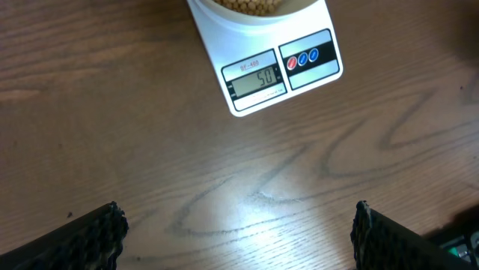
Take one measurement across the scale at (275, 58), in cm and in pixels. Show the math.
Actual size ≈ 15.0 cm
Edges: (211, 60), (329, 14)
Size in the image = √((329 − 211)² + (60 − 14)²) = 127 px
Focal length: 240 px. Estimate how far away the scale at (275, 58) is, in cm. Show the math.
Distance = focal length × actual size / size in the image = 240 × 15.0 / 127 = 28.3 cm
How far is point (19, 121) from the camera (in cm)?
27.7
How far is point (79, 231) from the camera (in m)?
0.072
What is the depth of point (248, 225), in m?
0.321
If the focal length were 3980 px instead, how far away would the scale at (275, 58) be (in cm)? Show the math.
Distance = focal length × actual size / size in the image = 3980 × 15.0 / 127 = 470.1 cm
